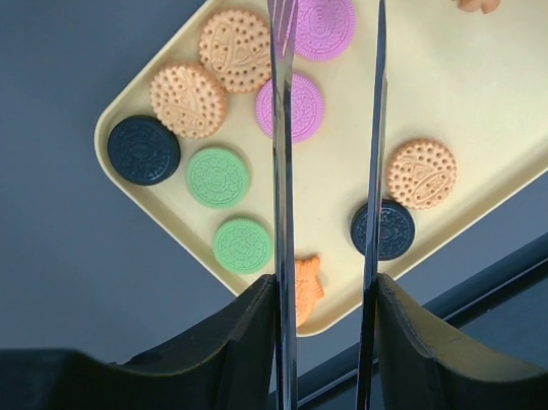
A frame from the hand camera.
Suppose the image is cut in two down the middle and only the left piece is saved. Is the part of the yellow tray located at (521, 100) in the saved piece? no
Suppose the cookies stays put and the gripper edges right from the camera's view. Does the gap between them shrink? no
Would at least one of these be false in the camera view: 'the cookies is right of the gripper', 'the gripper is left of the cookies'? yes
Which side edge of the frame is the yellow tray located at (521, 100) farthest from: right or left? left
